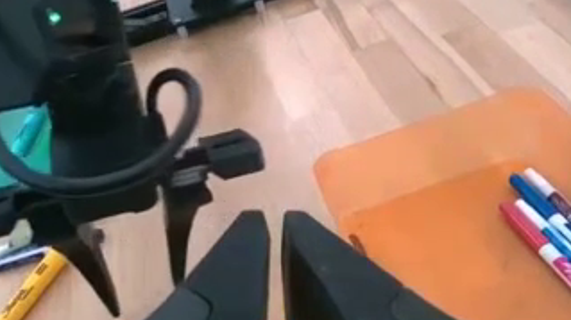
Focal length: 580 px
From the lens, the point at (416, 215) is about 18.9 inches away.
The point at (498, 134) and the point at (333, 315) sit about 17.4 inches from each other.
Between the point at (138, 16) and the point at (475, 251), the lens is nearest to the point at (475, 251).
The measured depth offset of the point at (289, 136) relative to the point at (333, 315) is 19.9 inches.
